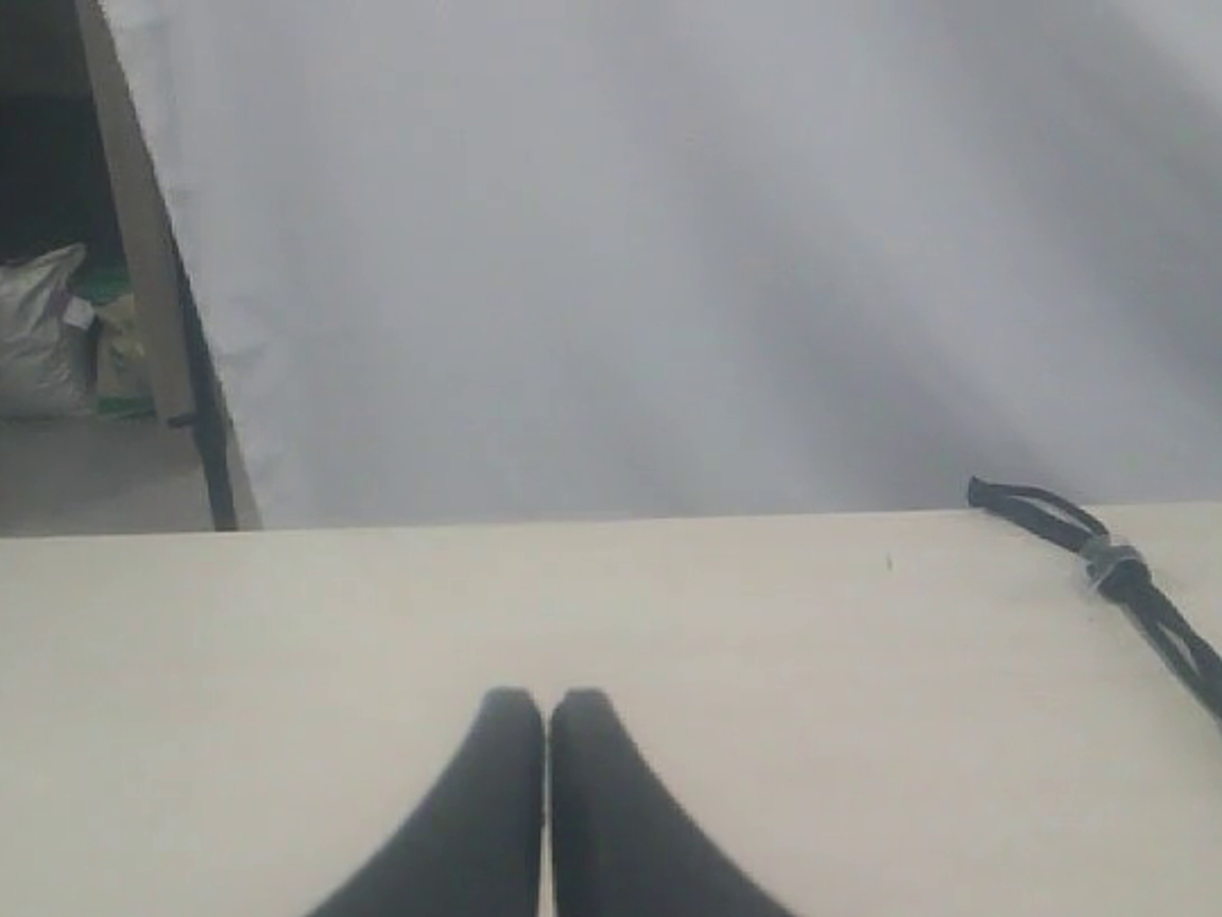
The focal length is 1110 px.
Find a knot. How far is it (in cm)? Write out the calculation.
Position in the image: (1119, 571)
Edges: (1091, 580), (1137, 548)
Apparent size = sqrt((1137 - 1091)**2 + (580 - 548)**2) = 56 px
True size ~ 3.0 cm
Depth = focal length * true size / apparent size = 1110 * 3.0 / 56 = 59.5 cm
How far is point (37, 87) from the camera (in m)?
2.838
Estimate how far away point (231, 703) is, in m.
0.536
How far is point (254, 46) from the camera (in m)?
0.860
